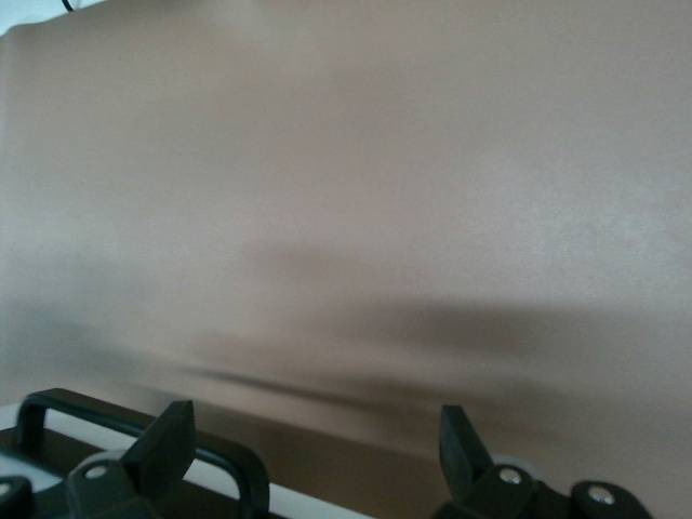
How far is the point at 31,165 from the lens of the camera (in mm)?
500

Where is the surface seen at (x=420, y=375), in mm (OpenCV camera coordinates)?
(51, 81, 296)

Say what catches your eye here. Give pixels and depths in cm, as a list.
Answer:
- handle (234,460): 18.8 cm

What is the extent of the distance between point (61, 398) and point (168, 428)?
14.9cm

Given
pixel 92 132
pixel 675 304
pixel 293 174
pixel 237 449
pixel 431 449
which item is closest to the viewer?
pixel 237 449

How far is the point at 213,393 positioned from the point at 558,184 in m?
0.32

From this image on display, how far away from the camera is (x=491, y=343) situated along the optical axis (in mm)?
277

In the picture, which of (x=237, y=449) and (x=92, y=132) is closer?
(x=237, y=449)

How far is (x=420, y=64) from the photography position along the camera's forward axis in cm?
30.5

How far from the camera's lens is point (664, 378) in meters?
0.24

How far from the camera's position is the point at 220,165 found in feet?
1.24

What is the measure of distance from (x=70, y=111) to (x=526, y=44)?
0.48 metres

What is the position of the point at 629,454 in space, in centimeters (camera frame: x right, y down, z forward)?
(16.4, 11.3, 24.2)

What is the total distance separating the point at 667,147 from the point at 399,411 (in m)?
0.24

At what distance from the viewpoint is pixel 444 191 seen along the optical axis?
29.4 centimetres

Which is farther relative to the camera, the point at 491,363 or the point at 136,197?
the point at 136,197

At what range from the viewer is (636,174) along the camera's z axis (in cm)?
24.6

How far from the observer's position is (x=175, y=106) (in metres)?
0.41
